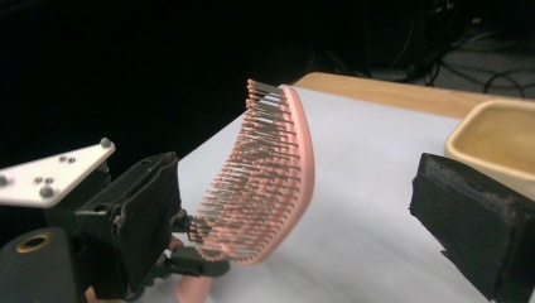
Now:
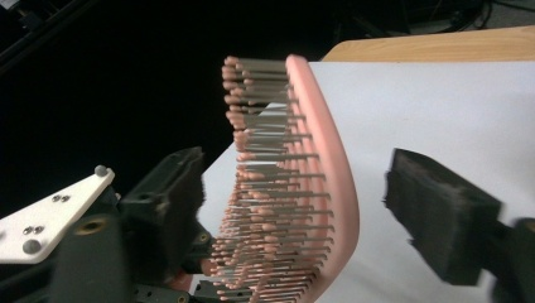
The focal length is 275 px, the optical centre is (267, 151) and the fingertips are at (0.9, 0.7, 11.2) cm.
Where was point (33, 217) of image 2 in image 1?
[42, 171]
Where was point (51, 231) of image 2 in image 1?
[60, 184]
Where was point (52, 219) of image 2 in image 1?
[59, 175]
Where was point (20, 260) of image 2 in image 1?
[34, 202]
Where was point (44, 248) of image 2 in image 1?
[56, 195]
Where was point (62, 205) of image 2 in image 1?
[68, 165]
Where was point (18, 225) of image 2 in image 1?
[27, 175]
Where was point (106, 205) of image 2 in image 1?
[103, 174]
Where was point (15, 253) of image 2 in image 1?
[28, 196]
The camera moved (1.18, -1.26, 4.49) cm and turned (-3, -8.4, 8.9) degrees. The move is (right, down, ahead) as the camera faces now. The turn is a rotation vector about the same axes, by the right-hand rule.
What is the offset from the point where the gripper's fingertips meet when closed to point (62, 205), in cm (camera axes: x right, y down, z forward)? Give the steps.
Match in image 1: (68, 165)
Lens distortion: small
Without the rotation = (68, 165) rotated by (3, 8.4, -8.9) degrees = (127, 175)
Disparity in x = 127 - 62 = 65 px
Pixels from centre = 127 - 267 = -140 px
Depth = (focal length * move right - pixels from centre * move ahead) / disparity = (275 * 1.18 - (-140) * 4.49) / 65 = (324.5 - (-628.6)) / 65 = 953.1 / 65 = 14.7 cm
Right of the camera = (x - centre x) * depth / focal length = (62 - 267) * 14.7 / 275 = -11.0 cm
Down from the camera = (y - centre y) * depth / focal length = (205 - 151) * 14.7 / 275 = 2.9 cm
Offset = (right, down, depth) - fingertips = (-11.0, 2.9, 14.7) - (0.9, 0.7, 11.2) = (-11.9, 2.2, 3.5) cm
Would closing now pinch that exact spot? no
